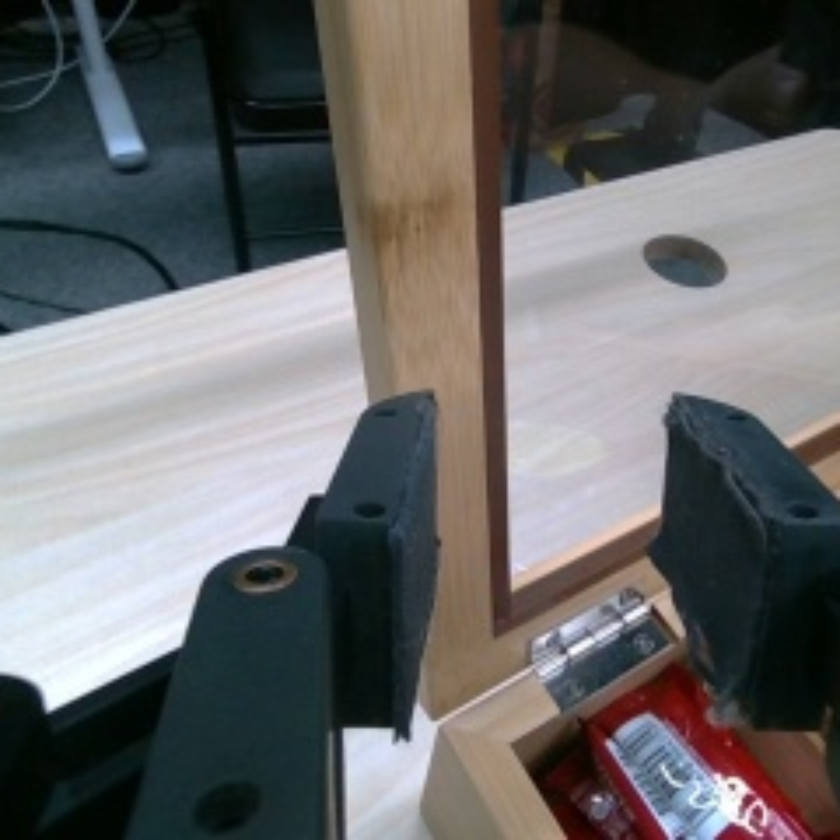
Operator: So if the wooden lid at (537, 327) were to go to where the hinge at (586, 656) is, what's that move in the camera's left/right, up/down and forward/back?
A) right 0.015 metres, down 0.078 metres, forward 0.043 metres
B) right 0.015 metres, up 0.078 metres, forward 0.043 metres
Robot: A
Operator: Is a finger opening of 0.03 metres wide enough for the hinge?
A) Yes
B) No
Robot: A
